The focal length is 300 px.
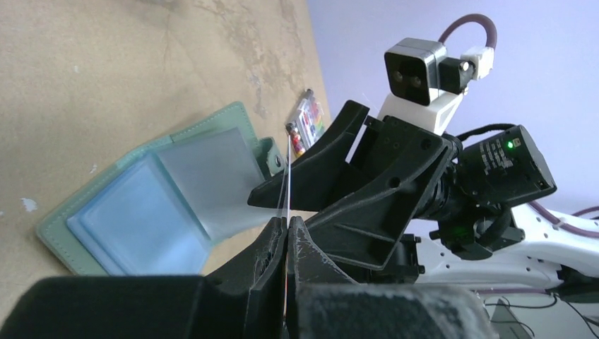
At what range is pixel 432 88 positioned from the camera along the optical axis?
0.21 m

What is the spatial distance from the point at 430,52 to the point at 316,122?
355mm

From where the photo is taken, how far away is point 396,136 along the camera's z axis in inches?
8.84

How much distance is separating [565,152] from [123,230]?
78.1 cm

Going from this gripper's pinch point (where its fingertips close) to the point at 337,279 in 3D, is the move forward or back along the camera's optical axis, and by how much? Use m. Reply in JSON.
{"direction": "back", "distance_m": 0.071}

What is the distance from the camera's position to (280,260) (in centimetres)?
9.0

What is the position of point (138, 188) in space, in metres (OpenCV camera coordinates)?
(-0.106, 0.010, 0.193)

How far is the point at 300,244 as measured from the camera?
10.3 cm

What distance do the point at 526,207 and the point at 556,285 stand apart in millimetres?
171

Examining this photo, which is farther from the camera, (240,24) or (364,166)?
(240,24)

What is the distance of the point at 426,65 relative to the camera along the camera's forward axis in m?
0.20

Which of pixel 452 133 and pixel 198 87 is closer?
pixel 198 87

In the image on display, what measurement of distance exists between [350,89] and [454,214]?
1.585 feet

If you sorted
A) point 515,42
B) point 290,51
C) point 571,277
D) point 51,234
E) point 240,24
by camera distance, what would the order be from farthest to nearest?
1. point 515,42
2. point 290,51
3. point 571,277
4. point 240,24
5. point 51,234

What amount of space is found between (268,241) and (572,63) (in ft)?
2.41

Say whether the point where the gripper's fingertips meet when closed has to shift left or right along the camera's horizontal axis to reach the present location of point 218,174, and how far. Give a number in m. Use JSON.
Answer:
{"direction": "left", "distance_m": 0.057}

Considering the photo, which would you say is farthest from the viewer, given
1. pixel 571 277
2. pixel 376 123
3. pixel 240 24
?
pixel 571 277

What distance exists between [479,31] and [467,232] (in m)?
0.49

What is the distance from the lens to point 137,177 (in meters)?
0.19

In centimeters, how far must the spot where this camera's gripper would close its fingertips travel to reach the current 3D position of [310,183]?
9.3

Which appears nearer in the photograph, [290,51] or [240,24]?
[240,24]

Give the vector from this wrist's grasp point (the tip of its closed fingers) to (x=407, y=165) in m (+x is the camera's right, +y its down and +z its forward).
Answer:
(0.074, -0.029, 0.045)

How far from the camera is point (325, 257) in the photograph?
0.09m

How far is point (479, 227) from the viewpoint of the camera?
0.30 metres

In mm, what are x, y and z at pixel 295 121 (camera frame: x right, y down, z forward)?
(-13, -77, 463)

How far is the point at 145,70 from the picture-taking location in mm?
221

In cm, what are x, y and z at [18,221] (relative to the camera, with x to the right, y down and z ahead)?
(-13.3, 2.3, 14.0)
